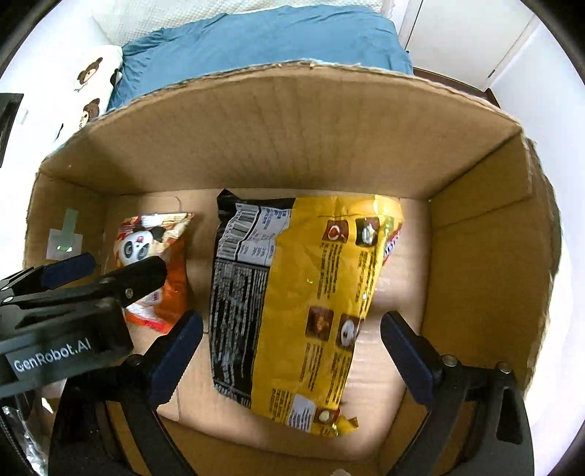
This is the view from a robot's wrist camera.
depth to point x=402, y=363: 0.082 metres
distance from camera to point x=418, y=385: 0.064 metres
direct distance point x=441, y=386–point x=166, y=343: 0.105 metres
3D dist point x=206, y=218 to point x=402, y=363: 0.172 metres
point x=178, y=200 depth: 0.183 metres
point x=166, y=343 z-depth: 0.076 metres
